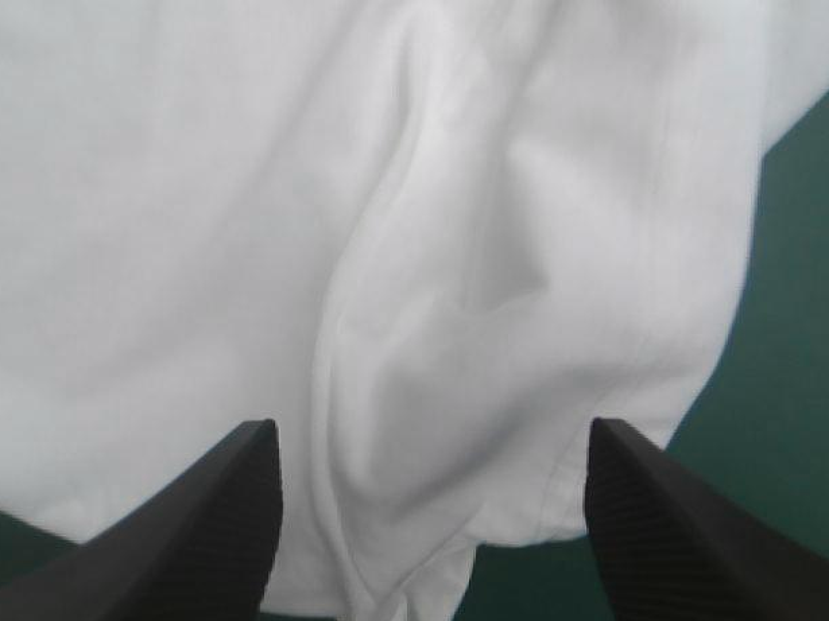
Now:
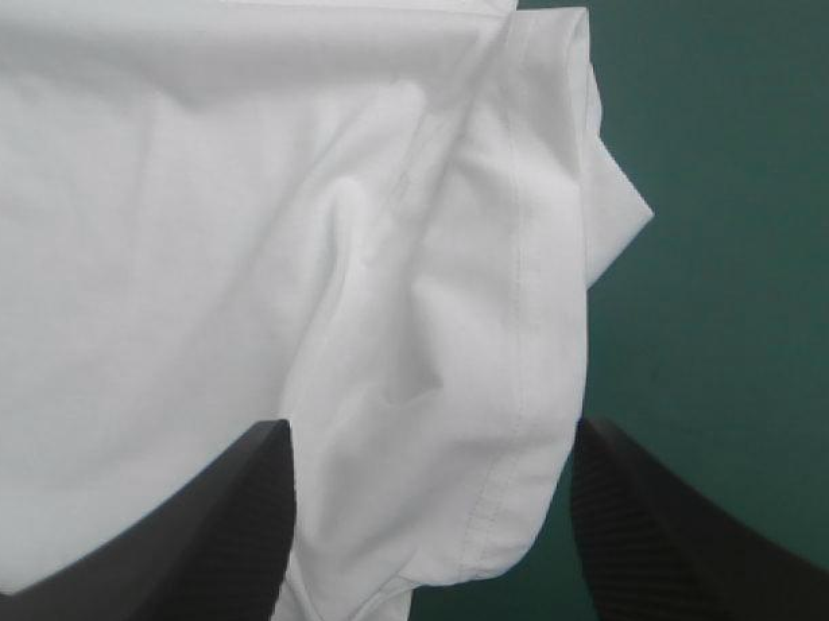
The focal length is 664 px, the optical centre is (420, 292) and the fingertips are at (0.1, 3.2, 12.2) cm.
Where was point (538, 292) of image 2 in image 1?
[688, 159]
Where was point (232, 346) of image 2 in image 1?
[268, 229]
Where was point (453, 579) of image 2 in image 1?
[527, 539]
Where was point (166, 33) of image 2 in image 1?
out of view
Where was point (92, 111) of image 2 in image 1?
out of view
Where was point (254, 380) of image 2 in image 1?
[293, 274]
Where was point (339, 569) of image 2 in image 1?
[388, 519]
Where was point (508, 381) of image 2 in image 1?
[636, 287]
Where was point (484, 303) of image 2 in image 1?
[608, 177]
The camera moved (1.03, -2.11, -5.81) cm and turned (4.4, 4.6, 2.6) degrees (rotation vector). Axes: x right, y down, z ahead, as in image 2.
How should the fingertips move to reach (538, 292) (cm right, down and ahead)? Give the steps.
Match in image 1: (688, 159)
Lens distortion: small
With the camera's turn undone = (688, 159) rotated by (-4.4, -4.6, -2.6) degrees = (620, 204)
Shift in y = 204 − 292 = -88 px
Pixels from centre = 204 − 292 = -88 px
Depth = (focal length × move down − pixels from centre × move ahead) ÷ shift = (664 × (-2.11) − (-88) × (-5.81)) ÷ (-88) = (-1401.04 − 511.28) ÷ (-88) = -1912.32 ÷ (-88) = 21.7 cm
Right of the camera = (x − centre x) × depth ÷ focal length = (538 − 420) × 21.7 ÷ 664 = 3.9 cm
Down from the camera = (y − centre y) × depth ÷ focal length = (292 − 292) × 21.7 ÷ 664 = 0.0 cm
From the fingertips = (right, down, depth) − fingertips = (3.9, 0.0, 21.7) − (0.1, 3.2, 12.2) = (3.8, -3.2, 9.5) cm
Is that point where the fingertips would close? no
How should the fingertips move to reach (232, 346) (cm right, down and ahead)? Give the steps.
Match in image 1: (268, 229)
Lens distortion: small
With the camera's turn undone = (268, 229) rotated by (-4.4, -4.6, -2.6) degrees = (210, 288)
Shift in y = 288 − 346 = -58 px
Pixels from centre = 288 − 292 = -4 px
Depth = (focal length × move down − pixels from centre × move ahead) ÷ shift = (664 × (-2.11) − (-4) × (-5.81)) ÷ (-58) = (-1401.04 − 23.24) ÷ (-58) = -1424.28 ÷ (-58) = 24.6 cm
Right of the camera = (x − centre x) × depth ÷ focal length = (232 − 420) × 24.6 ÷ 664 = -7.0 cm
Down from the camera = (y − centre y) × depth ÷ focal length = (346 − 292) × 24.6 ÷ 664 = 2.0 cm
From the fingertips = (right, down, depth) − fingertips = (-7.0, 2.0, 24.6) − (0.1, 3.2, 12.2) = (-7.1, -1.2, 12.4) cm
Is that point where the fingertips would close? no
